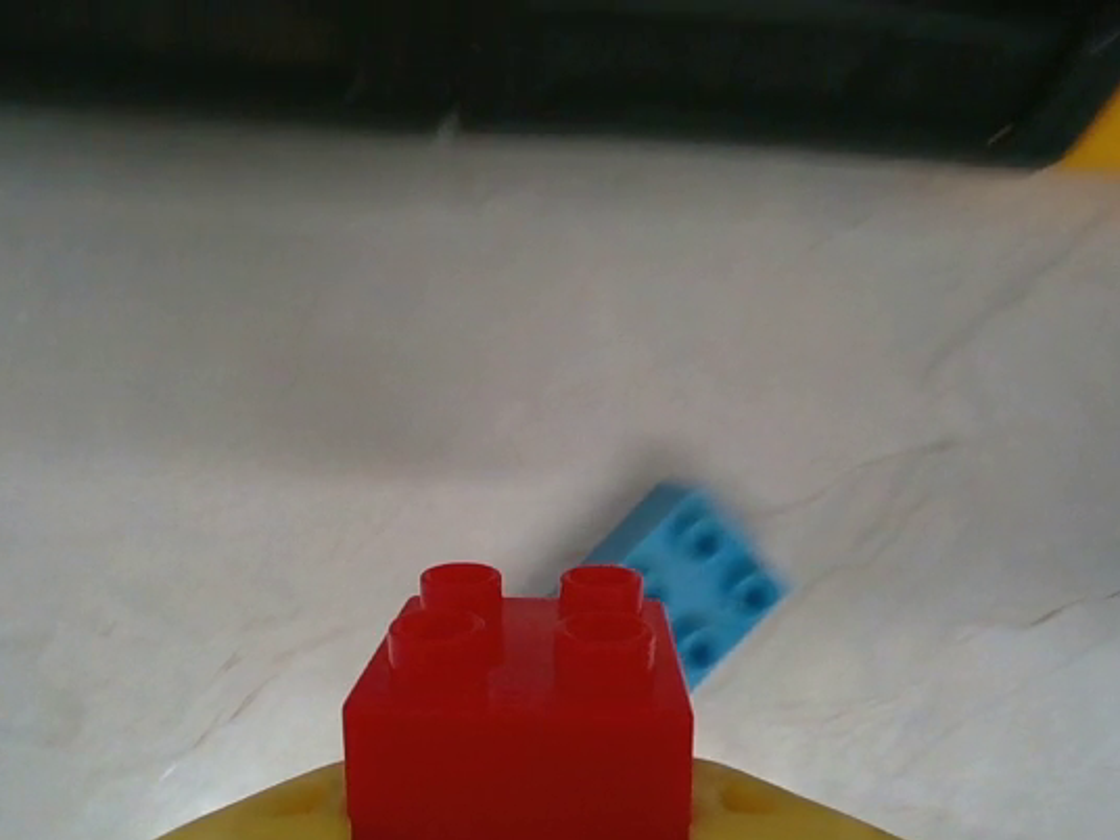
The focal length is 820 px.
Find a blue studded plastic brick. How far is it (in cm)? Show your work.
Position in the image: (696, 558)
Opposite edges: (628, 516), (743, 637)
Size in the image = √((743 - 628)² + (637 - 516)²) = 167 px
True size ≈ 3.5 cm
Distance = focal length · true size / size in the image = 820 · 3.5 / 167 = 17.2 cm
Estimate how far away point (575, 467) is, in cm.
18.2
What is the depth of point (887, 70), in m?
0.141
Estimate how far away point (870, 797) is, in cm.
20.4
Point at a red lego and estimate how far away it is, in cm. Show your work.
Position in the image: (519, 730)
Opposite edges: (347, 783), (690, 783)
Size in the image = 690 - 347 = 343 px
True size ≈ 3.1 cm
Distance = focal length · true size / size in the image = 820 · 3.1 / 343 = 7.4 cm
